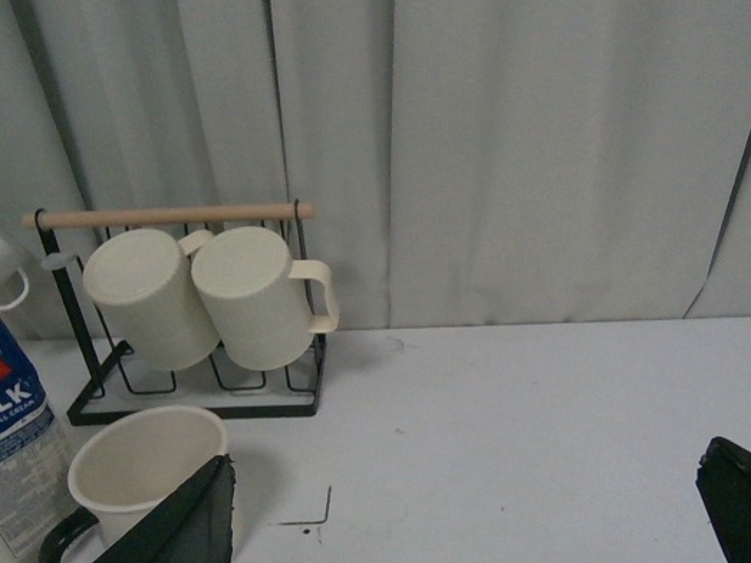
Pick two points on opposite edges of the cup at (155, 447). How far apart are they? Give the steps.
Real size ~ 9.1 cm
Edge pixels: (82, 506), (204, 409)
Apparent size = sqrt((204 - 82)**2 + (506 - 409)**2) = 156 px
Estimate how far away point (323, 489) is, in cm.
44.9
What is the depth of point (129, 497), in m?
0.392
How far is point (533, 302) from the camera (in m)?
0.637
